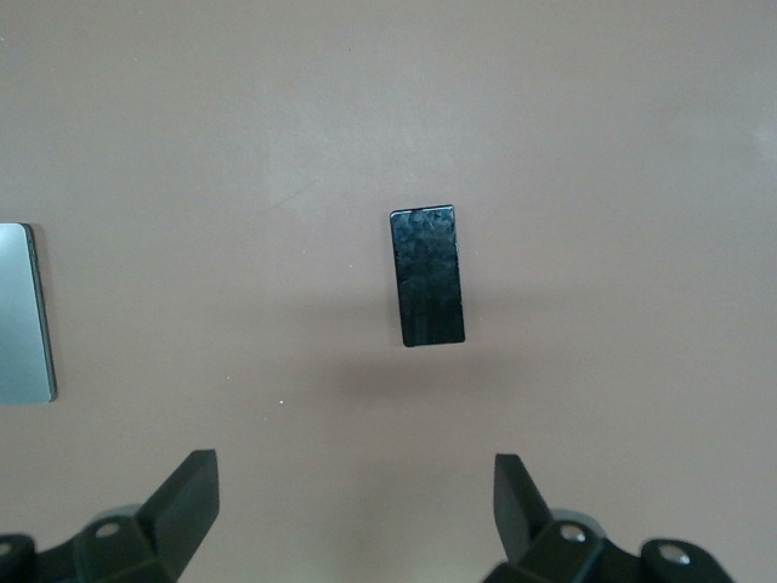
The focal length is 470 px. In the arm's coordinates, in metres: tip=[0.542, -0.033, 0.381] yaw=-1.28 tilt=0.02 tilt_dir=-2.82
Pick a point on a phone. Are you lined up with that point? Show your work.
Phone: pixel (421, 231)
Where the gripper would land: (378, 301)
Offset right in the image ≈ 0.049 m
Offset up in the image ≈ 0.079 m
Image right, in the arm's axes = (cos(yaw), sin(yaw)) = (cos(-1.28), sin(-1.28)) = (0.287, -0.958)
Image up, in the arm's axes = (-sin(yaw), cos(yaw)) = (0.958, 0.287)
Move = offset right × image right + offset up × image up = 0.049 × (0.287, -0.958) + 0.079 × (0.958, 0.287) = (0.090, -0.024) m
Target = tip + move = (0.542, -0.033) + (0.090, -0.024) = (0.632, -0.057) m
Length of the move = √(0.090² + (-0.024)²) = 0.093 m
Lined up (within 0.02 m)? 0.093 ≥ 0.02, so no
